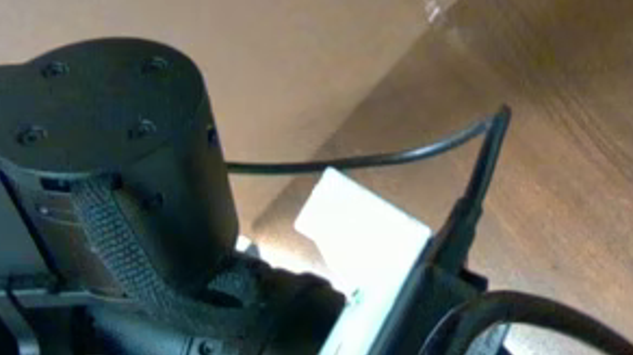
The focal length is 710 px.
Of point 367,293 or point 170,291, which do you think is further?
point 170,291

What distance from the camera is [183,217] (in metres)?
0.206

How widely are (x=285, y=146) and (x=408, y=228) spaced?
0.816 m

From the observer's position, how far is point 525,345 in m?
0.564

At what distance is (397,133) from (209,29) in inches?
9.93

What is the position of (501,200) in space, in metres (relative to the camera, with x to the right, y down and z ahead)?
(0.181, 0.022, 0.670)

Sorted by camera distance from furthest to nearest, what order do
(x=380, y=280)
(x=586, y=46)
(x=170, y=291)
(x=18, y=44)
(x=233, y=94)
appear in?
1. (x=233, y=94)
2. (x=18, y=44)
3. (x=586, y=46)
4. (x=170, y=291)
5. (x=380, y=280)

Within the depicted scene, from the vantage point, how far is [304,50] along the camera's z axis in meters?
0.906

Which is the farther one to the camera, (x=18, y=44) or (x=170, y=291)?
(x=18, y=44)

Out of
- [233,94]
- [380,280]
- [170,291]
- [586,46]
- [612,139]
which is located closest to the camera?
[380,280]

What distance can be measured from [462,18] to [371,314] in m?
0.788

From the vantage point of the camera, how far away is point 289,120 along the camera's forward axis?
0.949 m

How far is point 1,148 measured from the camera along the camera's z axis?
0.641 ft

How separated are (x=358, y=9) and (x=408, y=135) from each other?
0.175 meters

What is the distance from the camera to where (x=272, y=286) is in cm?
23.0

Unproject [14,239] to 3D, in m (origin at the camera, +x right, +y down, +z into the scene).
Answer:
(-0.085, 0.018, 0.211)

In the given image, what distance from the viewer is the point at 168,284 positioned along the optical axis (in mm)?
211

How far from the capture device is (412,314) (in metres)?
0.150

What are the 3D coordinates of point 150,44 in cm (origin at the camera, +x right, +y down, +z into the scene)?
(-4.8, -3.9, 22.3)

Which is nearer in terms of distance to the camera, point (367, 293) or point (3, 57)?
point (367, 293)

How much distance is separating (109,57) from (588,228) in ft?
1.532

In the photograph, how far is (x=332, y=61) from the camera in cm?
92.3
